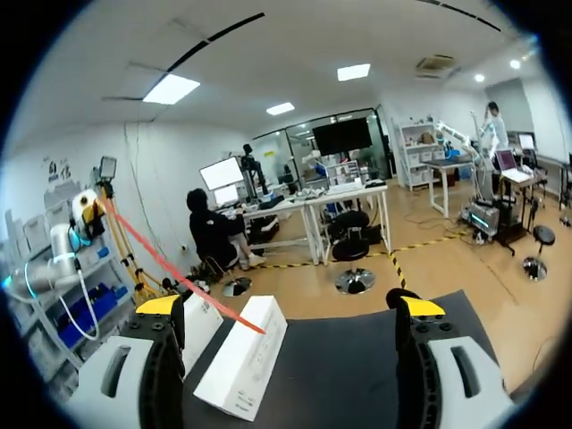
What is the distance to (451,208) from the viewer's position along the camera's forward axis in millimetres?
2181

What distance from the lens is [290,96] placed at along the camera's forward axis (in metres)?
3.45

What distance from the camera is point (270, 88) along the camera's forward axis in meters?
2.79

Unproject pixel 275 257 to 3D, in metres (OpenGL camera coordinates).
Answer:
(-0.207, -0.537, -2.548)

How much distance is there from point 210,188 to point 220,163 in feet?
1.42

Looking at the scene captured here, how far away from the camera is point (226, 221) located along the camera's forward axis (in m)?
1.73

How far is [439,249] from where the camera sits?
1515mm

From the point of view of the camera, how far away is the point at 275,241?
10.493 feet

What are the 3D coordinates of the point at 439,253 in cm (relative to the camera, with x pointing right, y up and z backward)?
(152.5, -35.6, -146.9)

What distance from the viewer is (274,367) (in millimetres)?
311

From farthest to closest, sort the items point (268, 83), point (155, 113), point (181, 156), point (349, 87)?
1. point (349, 87)
2. point (181, 156)
3. point (268, 83)
4. point (155, 113)

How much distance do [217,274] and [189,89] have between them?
2666mm

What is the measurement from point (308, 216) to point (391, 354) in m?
1.71

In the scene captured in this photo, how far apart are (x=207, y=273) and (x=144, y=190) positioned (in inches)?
62.00

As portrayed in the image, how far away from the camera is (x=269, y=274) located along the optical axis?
2164 millimetres

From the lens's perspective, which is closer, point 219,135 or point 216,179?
point 216,179

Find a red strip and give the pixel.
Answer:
(169, 268)

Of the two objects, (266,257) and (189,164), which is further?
(189,164)
